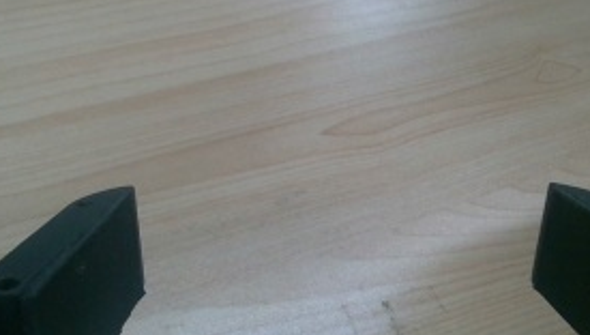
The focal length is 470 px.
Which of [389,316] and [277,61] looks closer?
[389,316]

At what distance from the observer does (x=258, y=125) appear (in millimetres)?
216

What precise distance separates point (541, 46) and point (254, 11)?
0.165 meters

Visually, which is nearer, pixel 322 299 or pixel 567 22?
pixel 322 299

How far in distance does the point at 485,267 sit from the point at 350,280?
0.058 meters

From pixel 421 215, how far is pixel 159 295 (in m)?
0.112

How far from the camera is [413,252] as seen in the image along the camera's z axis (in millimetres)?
191

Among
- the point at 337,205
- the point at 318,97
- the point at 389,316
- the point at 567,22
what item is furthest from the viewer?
the point at 567,22

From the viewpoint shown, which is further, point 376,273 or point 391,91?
point 391,91

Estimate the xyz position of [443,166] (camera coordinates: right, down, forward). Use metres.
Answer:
(0.068, 0.000, 0.216)

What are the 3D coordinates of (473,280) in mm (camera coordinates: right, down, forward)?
(72, 46, 187)

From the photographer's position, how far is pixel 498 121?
0.234 metres

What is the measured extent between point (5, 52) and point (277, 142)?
0.455ft

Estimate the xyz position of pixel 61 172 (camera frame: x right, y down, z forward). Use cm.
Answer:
(-9.7, 0.2, 19.2)

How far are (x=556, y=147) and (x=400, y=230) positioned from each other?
99 mm

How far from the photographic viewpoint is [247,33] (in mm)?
247

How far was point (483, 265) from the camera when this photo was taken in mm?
191

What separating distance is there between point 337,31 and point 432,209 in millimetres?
112

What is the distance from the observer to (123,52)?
230 millimetres

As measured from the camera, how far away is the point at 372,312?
0.176 m

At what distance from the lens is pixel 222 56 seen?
23.6 centimetres

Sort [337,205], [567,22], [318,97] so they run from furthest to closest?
[567,22] > [318,97] > [337,205]

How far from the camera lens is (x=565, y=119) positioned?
0.240 metres
